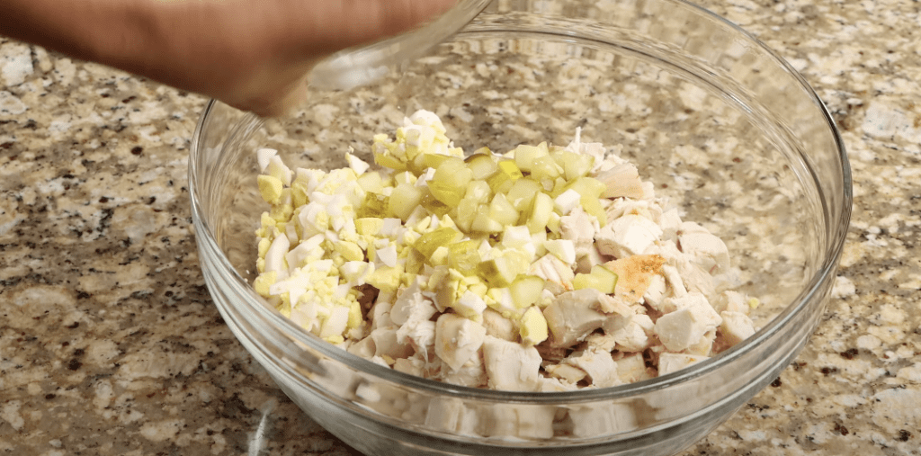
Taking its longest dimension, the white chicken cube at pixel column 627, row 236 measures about 0.9 inches.
